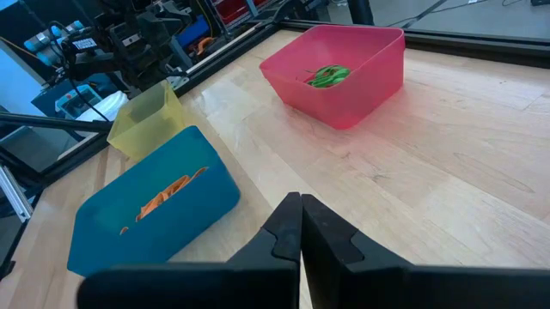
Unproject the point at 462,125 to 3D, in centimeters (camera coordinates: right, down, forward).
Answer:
(18.0, -3.0, 26.8)

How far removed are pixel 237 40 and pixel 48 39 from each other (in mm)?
2277

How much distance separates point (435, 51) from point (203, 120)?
402 millimetres

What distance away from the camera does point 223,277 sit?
0.035m

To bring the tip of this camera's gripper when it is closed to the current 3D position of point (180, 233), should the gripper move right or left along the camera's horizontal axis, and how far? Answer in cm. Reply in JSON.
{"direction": "left", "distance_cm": 11.2}

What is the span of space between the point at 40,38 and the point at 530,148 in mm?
2994

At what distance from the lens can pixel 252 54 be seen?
0.702 metres

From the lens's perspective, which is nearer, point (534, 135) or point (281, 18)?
point (534, 135)

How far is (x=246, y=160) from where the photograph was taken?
0.387 metres

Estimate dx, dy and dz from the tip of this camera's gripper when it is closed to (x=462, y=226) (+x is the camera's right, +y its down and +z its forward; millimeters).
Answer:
(127, 33, 96)

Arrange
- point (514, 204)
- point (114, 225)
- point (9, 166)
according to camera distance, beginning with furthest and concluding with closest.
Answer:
point (9, 166)
point (114, 225)
point (514, 204)

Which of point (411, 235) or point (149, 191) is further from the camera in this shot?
point (149, 191)

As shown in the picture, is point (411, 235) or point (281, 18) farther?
point (281, 18)

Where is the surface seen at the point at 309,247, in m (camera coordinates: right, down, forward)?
(0.010, 0.028, 0.085)

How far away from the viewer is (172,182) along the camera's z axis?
0.391 metres

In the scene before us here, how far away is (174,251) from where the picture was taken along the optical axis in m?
0.309

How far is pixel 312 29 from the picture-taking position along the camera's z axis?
17.47 inches

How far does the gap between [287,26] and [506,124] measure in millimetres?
590

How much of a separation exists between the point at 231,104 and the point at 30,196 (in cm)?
54.2

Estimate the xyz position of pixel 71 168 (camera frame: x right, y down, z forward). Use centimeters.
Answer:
(-50.3, 2.9, 67.9)

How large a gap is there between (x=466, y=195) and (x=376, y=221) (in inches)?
2.83

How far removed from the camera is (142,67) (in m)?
0.618

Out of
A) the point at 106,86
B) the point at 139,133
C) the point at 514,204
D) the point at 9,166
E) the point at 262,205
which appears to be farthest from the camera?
the point at 106,86

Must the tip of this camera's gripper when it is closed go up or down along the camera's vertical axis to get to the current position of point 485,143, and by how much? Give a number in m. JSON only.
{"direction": "up", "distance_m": 0.030}

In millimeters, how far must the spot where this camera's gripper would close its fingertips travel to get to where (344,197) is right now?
172

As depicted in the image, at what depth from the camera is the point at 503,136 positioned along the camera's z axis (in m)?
0.241

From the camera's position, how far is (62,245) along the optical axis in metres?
0.441
